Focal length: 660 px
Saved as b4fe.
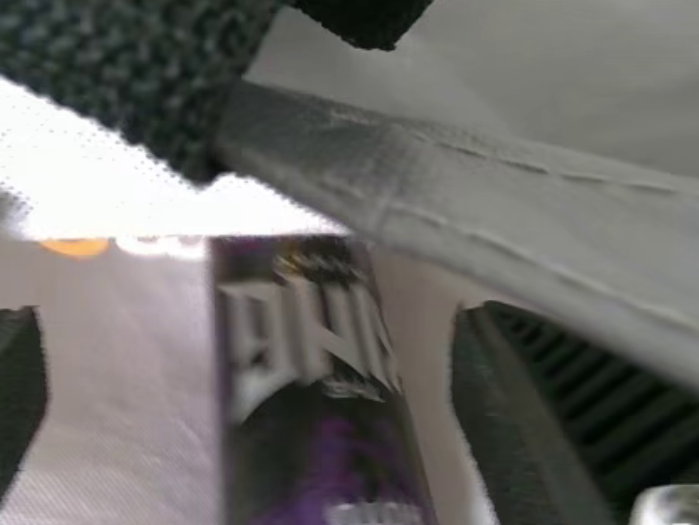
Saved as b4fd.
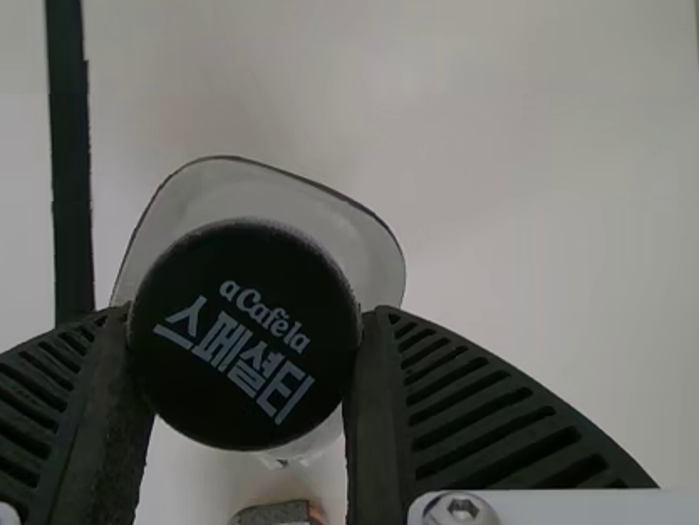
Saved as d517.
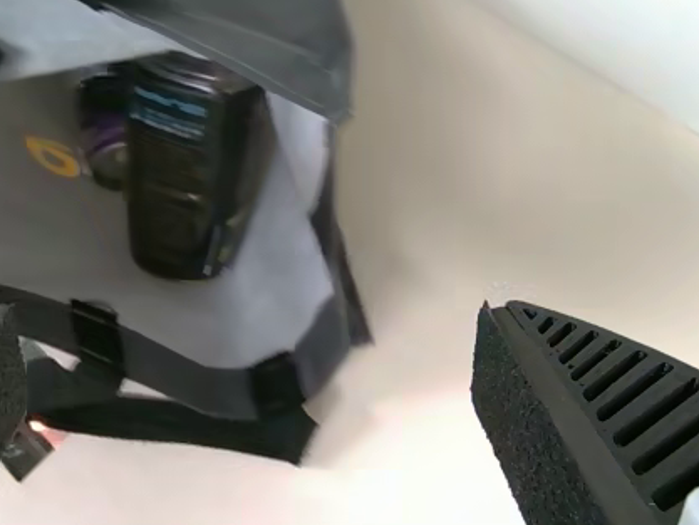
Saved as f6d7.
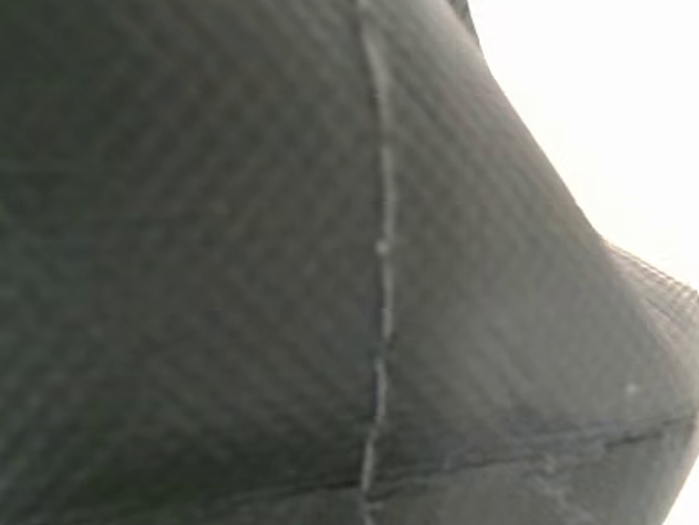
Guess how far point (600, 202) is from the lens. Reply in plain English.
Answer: The depth is 16.5 in.
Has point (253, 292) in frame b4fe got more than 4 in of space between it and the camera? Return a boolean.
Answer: true
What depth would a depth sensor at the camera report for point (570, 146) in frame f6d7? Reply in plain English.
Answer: It's about 17.3 in away.
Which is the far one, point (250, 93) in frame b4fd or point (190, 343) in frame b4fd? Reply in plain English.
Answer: Point (250, 93) in frame b4fd is the farther one.
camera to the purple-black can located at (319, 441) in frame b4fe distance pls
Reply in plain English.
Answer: Maybe 6.5 in.
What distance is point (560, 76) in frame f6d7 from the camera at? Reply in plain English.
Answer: 18.1 in from the camera.
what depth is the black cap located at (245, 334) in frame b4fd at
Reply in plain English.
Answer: I'd say 4.1 in.
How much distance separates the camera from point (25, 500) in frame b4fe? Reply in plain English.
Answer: The camera is 6.8 in from point (25, 500) in frame b4fe.
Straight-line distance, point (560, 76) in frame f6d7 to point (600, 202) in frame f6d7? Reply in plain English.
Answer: About 3.8 in.
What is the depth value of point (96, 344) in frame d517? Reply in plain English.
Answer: About 11.1 in.
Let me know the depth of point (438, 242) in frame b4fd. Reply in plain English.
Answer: Approximately 12.7 in.
